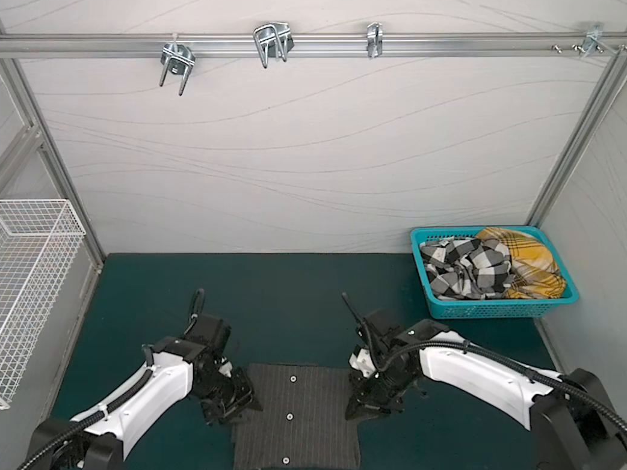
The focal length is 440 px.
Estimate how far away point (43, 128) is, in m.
0.96
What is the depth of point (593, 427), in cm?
50.7
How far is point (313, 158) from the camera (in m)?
1.04
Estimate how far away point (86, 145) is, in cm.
100.7
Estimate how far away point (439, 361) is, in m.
0.61
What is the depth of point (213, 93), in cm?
90.2
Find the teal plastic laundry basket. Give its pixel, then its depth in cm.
(522, 309), 105.9 cm
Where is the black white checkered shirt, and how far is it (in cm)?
(458, 267), 112.0 cm
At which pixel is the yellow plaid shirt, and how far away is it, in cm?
(536, 275), 105.5 cm
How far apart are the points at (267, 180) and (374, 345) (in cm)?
55.5
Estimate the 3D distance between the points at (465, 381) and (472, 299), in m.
0.54
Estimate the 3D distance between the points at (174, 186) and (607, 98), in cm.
97.0
